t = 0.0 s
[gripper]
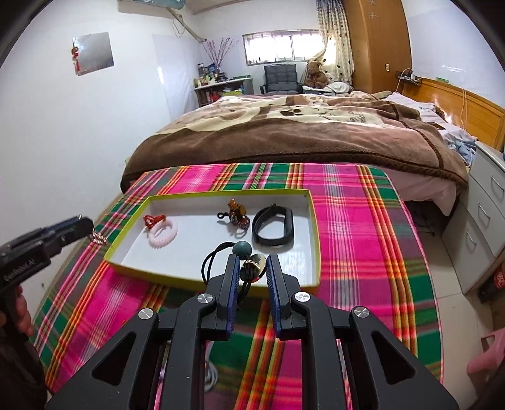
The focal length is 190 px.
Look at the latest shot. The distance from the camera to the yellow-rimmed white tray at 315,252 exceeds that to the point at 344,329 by 13.7 cm.
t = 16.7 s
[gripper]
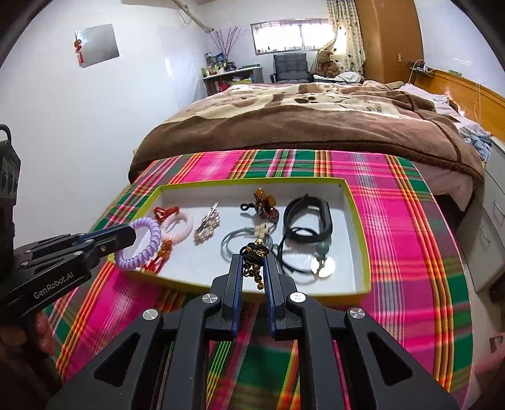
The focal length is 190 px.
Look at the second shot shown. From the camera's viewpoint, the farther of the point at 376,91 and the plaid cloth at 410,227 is the point at 376,91.
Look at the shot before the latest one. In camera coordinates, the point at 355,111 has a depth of 88.3 cm.
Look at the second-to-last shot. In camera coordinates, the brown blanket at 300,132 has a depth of 71.4 cm.
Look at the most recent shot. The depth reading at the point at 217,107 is 85.0 cm.
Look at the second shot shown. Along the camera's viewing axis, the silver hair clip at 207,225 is 24.4 cm out.
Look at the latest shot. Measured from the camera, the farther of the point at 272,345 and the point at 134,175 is the point at 134,175.
